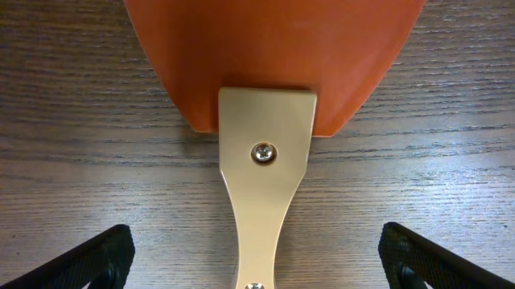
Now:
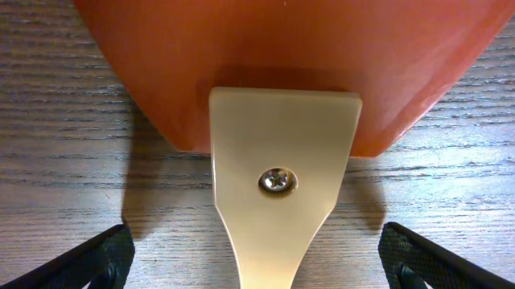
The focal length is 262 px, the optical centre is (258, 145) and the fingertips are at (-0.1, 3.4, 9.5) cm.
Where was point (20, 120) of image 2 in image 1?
[83, 114]
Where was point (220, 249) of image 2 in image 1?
[222, 219]
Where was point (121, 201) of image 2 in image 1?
[148, 177]
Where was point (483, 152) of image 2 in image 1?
[416, 138]
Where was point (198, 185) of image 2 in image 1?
[207, 164]
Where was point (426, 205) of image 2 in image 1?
[381, 181]
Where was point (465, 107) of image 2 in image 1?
[398, 104]
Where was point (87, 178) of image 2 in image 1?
[125, 158]
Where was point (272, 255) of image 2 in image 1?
[262, 212]
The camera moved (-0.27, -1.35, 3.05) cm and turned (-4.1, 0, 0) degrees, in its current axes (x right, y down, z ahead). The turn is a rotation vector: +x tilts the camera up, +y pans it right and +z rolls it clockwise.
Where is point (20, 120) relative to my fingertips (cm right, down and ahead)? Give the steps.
In image 1: (83, 114)
Lens distortion: small
Without the rotation = (83, 114) rotated by (4.1, 0, 0) degrees = (81, 95)
Parallax in x = 81 - 20 = 61 px
Pixels from centre = 81 - 258 = -177 px
Depth = (focal length * move right - pixels from centre * move ahead) / parallax = (262 * (-0.27) - (-177) * 3.05) / 61 = (-70.74 - (-539.85)) / 61 = 469.11 / 61 = 7.7 cm
Right of the camera = (x - centre x) * depth / focal length = (20 - 258) * 7.7 / 262 = -7.0 cm
Down from the camera = (y - centre y) * depth / focal length = (120 - 145) * 7.7 / 262 = -0.7 cm
Offset = (right, down, depth) - fingertips = (-7.0, -0.7, 7.7) - (-0.1, 3.4, 9.5) = (-6.9, -4.1, -1.8) cm
Would closing now pinch that exact spot? no
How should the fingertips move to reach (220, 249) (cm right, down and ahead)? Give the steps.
In image 1: (222, 219)
Lens distortion: small
Without the rotation = (222, 219) rotated by (4.1, 0, 0) degrees = (223, 199)
Parallax in y = 199 - 249 = -50 px
Pixels from centre = 199 - 145 = 54 px
Depth = (focal length * move down - pixels from centre * move ahead) / parallax = (262 * (-1.35) - 54 * 3.05) / (-50) = (-353.7 - 164.7) / (-50) = -518.4 / (-50) = 10.4 cm
Right of the camera = (x - centre x) * depth / focal length = (220 - 258) * 10.4 / 262 = -1.5 cm
Down from the camera = (y - centre y) * depth / focal length = (249 - 145) * 10.4 / 262 = 4.1 cm
Offset = (right, down, depth) - fingertips = (-1.5, 4.1, 10.4) - (-0.1, 3.4, 9.5) = (-1.4, 0.7, 0.9) cm
Would closing now pinch that exact spot? maybe
